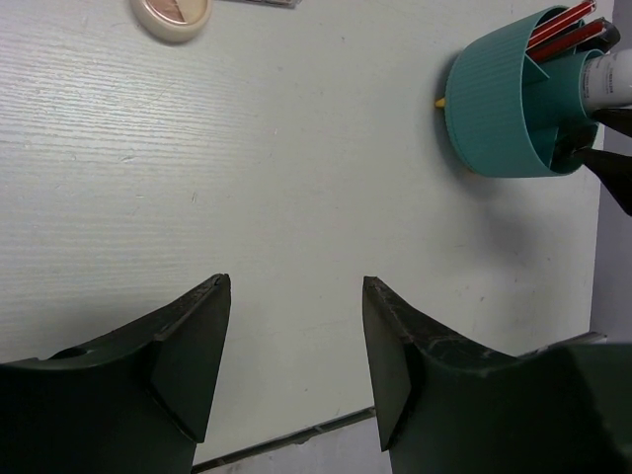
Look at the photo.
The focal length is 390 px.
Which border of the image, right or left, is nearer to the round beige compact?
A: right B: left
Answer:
B: left
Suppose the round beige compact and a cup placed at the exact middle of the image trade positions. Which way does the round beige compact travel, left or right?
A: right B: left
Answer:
A: right
